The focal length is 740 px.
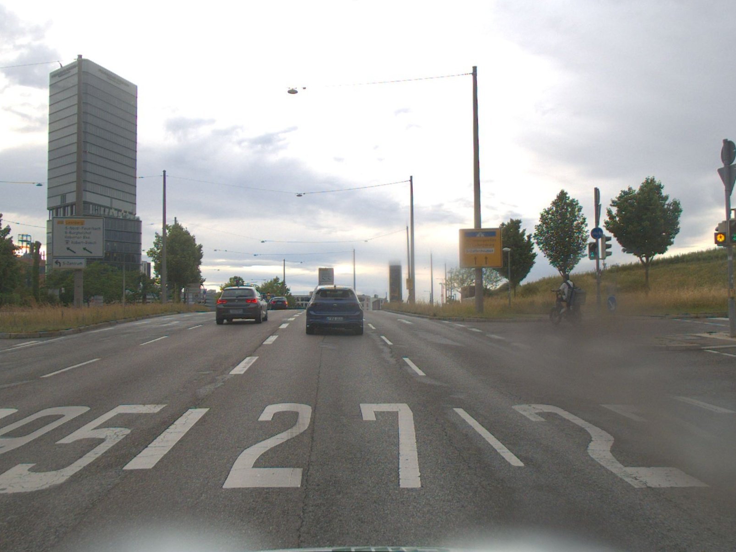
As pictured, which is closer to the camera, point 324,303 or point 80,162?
point 324,303

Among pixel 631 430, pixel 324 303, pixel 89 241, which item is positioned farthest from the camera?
pixel 89 241

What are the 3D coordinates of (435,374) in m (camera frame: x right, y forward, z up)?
(1.16, 12.87, -1.62)

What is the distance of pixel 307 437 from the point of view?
24.2 feet

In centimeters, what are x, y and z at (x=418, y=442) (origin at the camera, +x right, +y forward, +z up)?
(49, 723, -154)

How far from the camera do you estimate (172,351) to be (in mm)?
17210

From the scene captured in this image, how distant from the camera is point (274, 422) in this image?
26.9ft

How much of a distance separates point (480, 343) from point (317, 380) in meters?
8.25

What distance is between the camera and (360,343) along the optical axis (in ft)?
63.3

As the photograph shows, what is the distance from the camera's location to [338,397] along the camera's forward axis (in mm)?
10141

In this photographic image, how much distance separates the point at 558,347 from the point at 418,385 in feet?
23.7

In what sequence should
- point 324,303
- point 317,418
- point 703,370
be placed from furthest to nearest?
point 324,303 → point 703,370 → point 317,418

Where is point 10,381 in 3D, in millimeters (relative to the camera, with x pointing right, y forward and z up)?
(-5979, 12320, -1678)

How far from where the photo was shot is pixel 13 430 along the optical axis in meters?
7.92

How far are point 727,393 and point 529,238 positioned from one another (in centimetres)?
5305

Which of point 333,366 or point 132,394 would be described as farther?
point 333,366

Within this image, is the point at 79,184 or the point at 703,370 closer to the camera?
the point at 703,370

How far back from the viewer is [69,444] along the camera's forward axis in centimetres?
725

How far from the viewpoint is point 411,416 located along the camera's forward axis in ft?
28.2

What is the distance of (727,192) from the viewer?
61.9ft

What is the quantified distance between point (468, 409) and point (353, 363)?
5.42 metres

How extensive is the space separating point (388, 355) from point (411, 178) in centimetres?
5160

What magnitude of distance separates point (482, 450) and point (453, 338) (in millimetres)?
14255
